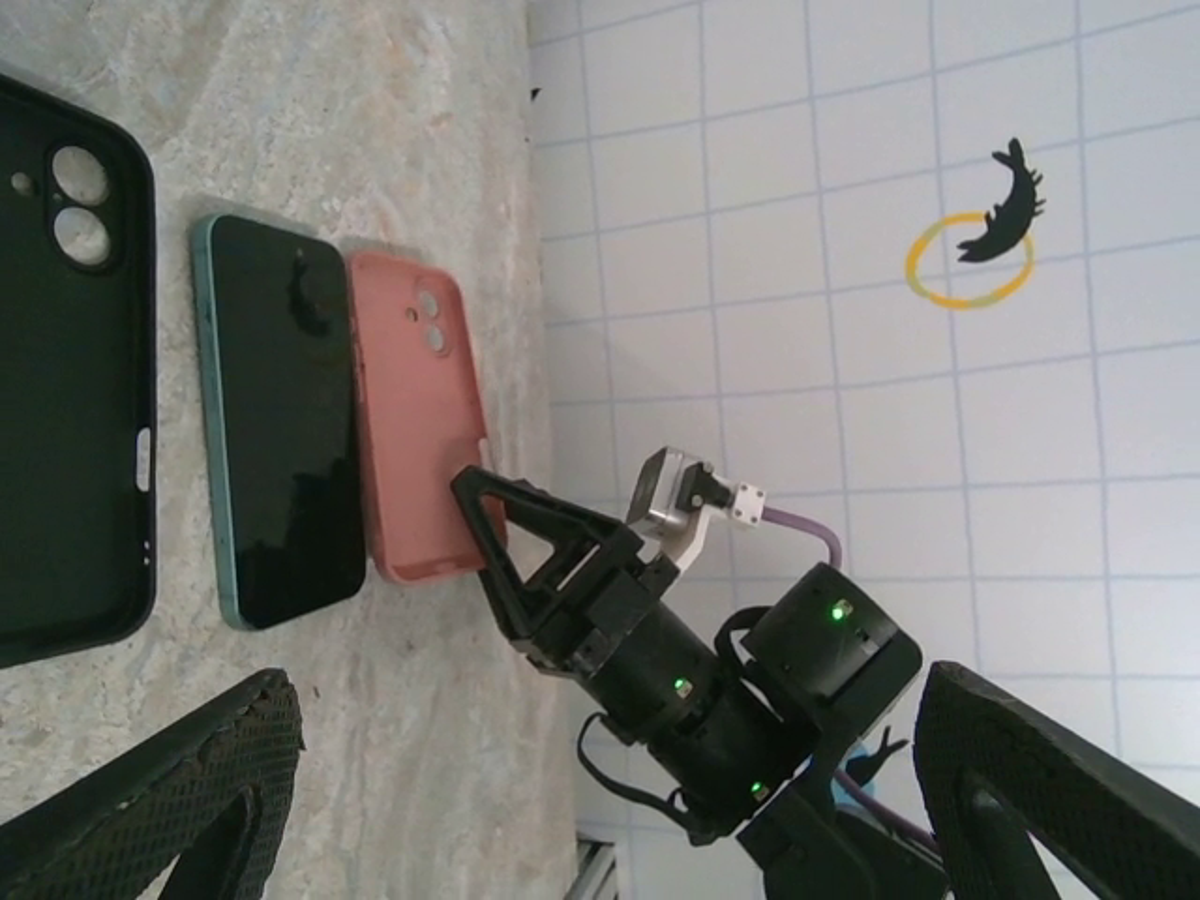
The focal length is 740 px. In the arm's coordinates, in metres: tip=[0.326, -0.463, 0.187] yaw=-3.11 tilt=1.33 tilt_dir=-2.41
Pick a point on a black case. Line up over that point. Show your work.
Black case: at (77, 323)
Spot straight below the gripper: left of the picture
Offset right in the picture ≈ 0.043 m
Offset up in the picture ≈ 0.092 m
Picture right, in the arm's axes = (cos(yaw), sin(yaw)) = (cos(-3.11), sin(-3.11)) = (-1.000, -0.032)
Picture up, in the arm's axes = (-sin(yaw), cos(yaw)) = (0.032, -1.000)
Move = offset right · picture right + offset up · picture up = 0.043 · (-1.000, -0.032) + 0.092 · (0.032, -1.000) = (-0.040, -0.093) m
New position = tip + move = (0.326, -0.463) + (-0.040, -0.093) = (0.286, -0.556) m
Distance to move = √((-0.040)² + (-0.093)²) = 0.101 m
Lined up already (within 0.02 m)? 0.101 ≥ 0.02, so no
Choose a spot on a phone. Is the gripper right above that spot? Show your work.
Phone: at (272, 295)
Spot straight below the gripper: left of the picture
Offset right in the picture ≈ 0.106 m
Offset up in the picture ≈ 0.125 m
Picture right, in the arm's axes = (cos(yaw), sin(yaw)) = (cos(-3.11), sin(-3.11)) = (-1.000, -0.032)
Picture up, in the arm's axes = (-sin(yaw), cos(yaw)) = (0.032, -1.000)
Move = offset right · picture right + offset up · picture up = 0.106 · (-1.000, -0.032) + 0.125 · (0.032, -1.000) = (-0.102, -0.128) m
New position = tip + move = (0.326, -0.463) + (-0.102, -0.128) = (0.224, -0.591) m
Distance to move = √((-0.102)² + (-0.128)²) = 0.164 m
Lined up (within 0.02 m)? 0.164 ≥ 0.02, so no
